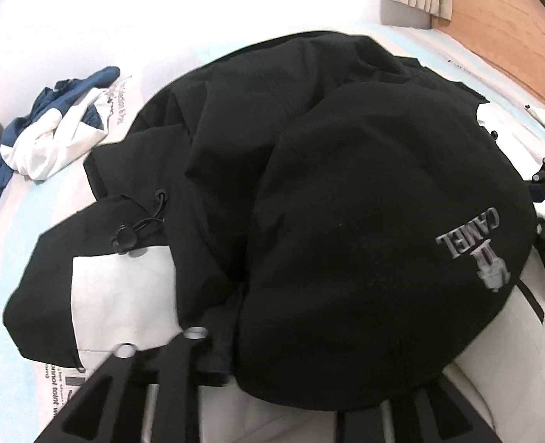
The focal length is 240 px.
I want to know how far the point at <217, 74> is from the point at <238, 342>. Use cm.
16.5cm

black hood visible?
yes

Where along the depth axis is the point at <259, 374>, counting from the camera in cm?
6.4cm

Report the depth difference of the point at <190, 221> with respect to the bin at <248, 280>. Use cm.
not in this picture

